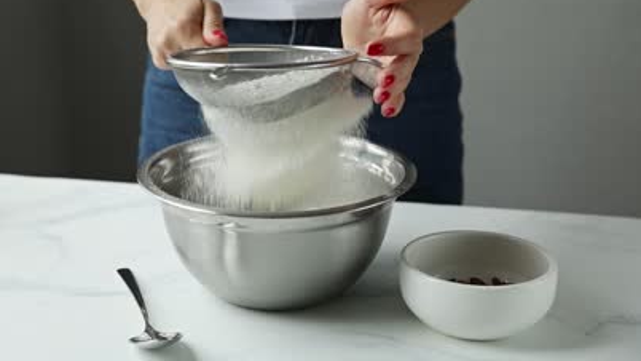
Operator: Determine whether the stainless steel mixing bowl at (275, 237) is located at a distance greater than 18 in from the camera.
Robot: Yes.
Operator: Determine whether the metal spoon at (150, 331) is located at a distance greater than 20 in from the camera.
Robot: Yes.
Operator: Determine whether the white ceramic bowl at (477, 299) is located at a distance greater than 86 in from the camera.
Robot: No.
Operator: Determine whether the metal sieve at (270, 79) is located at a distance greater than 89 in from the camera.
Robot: No.
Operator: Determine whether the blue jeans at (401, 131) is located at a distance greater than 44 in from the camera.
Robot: Yes.
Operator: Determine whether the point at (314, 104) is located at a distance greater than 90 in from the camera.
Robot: No.
